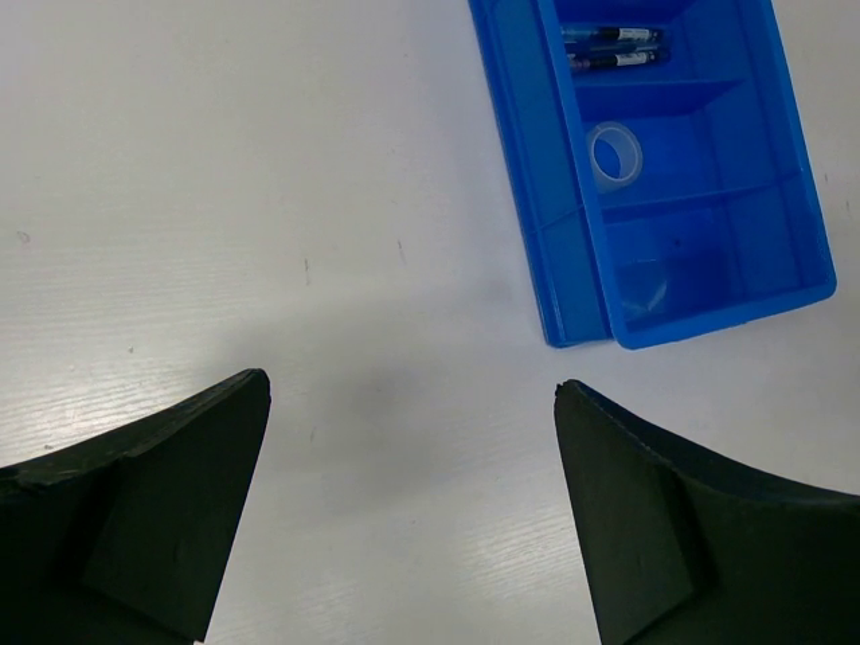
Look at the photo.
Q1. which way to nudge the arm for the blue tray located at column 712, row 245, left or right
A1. My answer: right.

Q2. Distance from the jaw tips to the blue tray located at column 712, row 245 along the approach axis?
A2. Looks like 25.0 centimetres.

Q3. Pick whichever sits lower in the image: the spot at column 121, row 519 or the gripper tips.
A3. The spot at column 121, row 519 is lower in the image.

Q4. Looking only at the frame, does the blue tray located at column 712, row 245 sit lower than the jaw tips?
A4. No.

